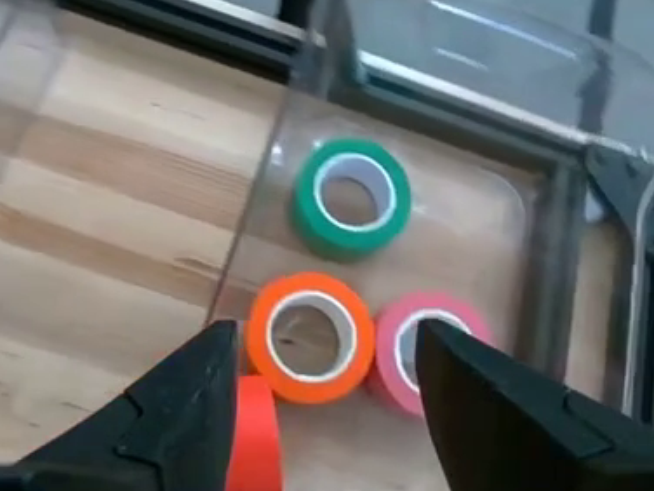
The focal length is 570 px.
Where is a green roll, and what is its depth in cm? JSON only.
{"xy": [353, 159], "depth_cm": 29.7}
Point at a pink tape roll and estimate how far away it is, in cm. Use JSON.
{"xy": [423, 305], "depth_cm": 27.9}
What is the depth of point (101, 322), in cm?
27.9
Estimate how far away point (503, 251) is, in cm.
32.3
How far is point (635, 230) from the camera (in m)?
0.32
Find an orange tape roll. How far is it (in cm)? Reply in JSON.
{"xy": [315, 289], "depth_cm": 27.1}
